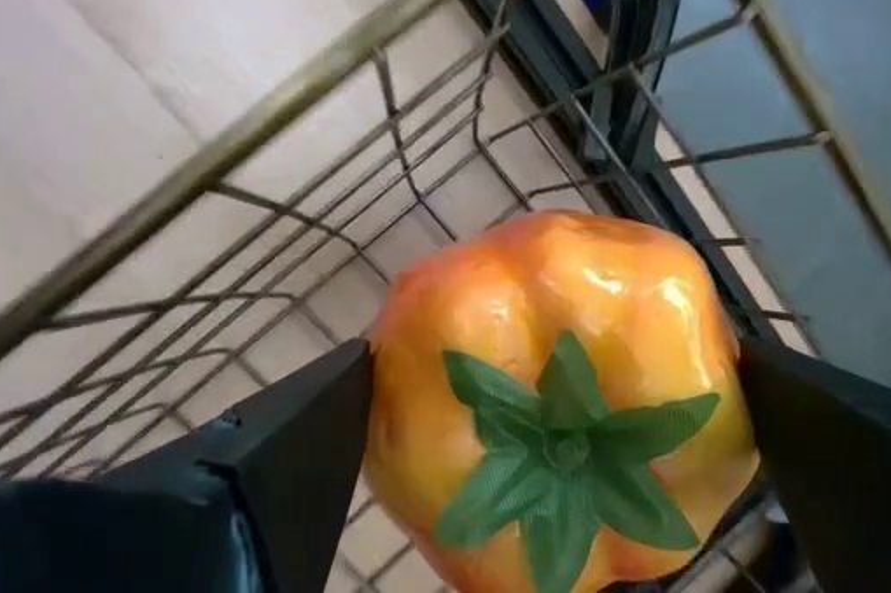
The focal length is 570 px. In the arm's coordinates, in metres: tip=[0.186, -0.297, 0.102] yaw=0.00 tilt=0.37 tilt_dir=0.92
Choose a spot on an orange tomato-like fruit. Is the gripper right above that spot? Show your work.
Orange tomato-like fruit: pixel (555, 408)
Going straight down, the gripper lands at: (555, 376)
Offset right in the image ~ -0.005 m
Offset up in the image ~ -0.002 m
Image right, in the arm's axes = (cos(yaw), sin(yaw)) = (cos(0.00), sin(0.00)) = (1.000, 0.000)
Image up, in the arm's axes = (-sin(yaw), cos(yaw)) = (0.000, 1.000)
Move = offset right * image right + offset up * image up = -0.005 * (1.000, 0.000) + (-0.002) * (0.000, 1.000) = (-0.005, -0.002) m
Goal = tip + move = (0.186, -0.297) + (-0.005, -0.002) = (0.181, -0.299) m
Length of the move = sqrt((-0.005)**2 + (-0.002)**2) = 0.005 m
Lined up (within 0.02 m)? 0.005 < 0.02, so yes
